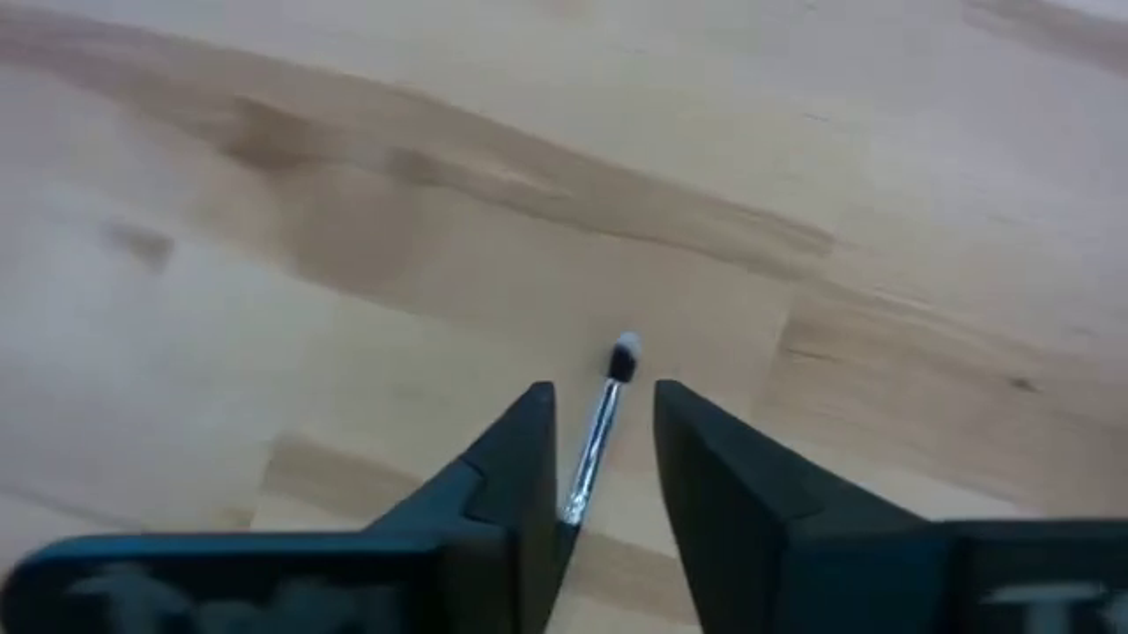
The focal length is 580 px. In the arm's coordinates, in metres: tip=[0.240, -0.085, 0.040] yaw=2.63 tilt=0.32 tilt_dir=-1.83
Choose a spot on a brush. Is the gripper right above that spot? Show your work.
Brush: pixel (600, 432)
Spot straight below the gripper: (613, 368)
Offset right in the image: about -0.004 m
Offset up in the image: about -0.018 m
Image right, in the arm's axes = (cos(yaw), sin(yaw)) = (cos(2.63), sin(2.63)) = (-0.872, 0.490)
Image up, in the arm's axes = (-sin(yaw), cos(yaw)) = (-0.490, -0.872)
Move = offset right * image right + offset up * image up = -0.004 * (-0.872, 0.490) + (-0.018) * (-0.490, -0.872) = (0.012, 0.014) m
Target = tip + move = (0.240, -0.085) + (0.012, 0.014) = (0.252, -0.071) m
Distance to move = sqrt(0.012^2 + 0.014^2) = 0.018 m
Lined up (within 0.02 m)? 0.018 < 0.02, so yes
